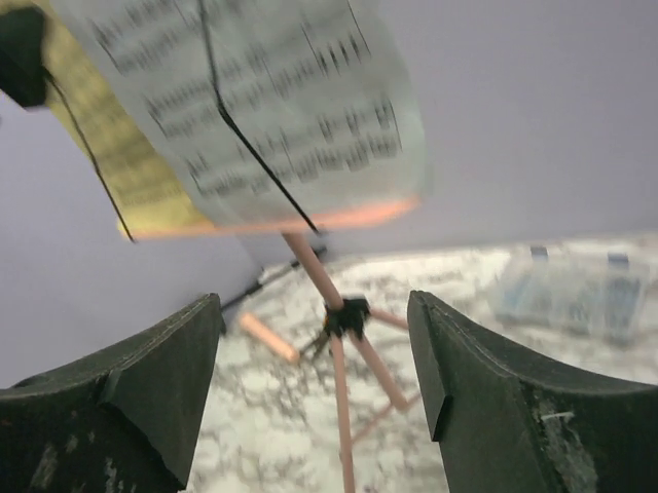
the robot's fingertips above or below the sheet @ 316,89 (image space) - below
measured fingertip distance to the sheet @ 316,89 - 13 cm
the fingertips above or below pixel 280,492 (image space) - above
